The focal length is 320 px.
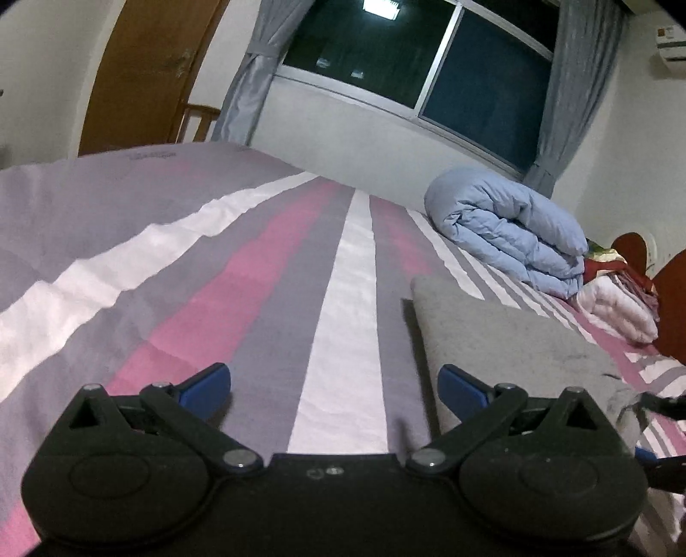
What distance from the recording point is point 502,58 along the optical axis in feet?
4.334

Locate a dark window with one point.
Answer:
[412, 60]

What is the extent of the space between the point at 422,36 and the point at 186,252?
1.841 m

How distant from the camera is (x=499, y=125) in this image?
1505mm

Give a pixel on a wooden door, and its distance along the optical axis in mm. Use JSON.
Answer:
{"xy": [146, 73], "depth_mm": 1250}

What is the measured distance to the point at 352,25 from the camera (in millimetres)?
1304

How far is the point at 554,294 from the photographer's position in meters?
0.852

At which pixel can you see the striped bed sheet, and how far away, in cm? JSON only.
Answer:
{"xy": [266, 274], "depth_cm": 29.7}

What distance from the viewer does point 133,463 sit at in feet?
0.158

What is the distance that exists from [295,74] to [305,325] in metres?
1.664

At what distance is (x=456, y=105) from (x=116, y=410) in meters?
1.916

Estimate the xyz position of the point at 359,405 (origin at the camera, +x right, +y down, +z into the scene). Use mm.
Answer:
(14, 69, 188)

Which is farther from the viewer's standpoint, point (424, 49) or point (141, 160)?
point (424, 49)

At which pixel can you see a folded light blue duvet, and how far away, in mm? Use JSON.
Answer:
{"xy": [510, 236], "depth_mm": 811}

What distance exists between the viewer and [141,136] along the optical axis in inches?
55.68

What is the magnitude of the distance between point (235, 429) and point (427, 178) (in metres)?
1.713

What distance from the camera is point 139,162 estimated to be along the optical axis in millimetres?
480

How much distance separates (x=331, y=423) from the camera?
0.166 meters

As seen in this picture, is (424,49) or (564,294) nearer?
(564,294)

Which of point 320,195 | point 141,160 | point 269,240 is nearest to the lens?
point 269,240

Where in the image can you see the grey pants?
(506, 343)

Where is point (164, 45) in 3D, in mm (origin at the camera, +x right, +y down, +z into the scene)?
(-974, -1391, 1186)
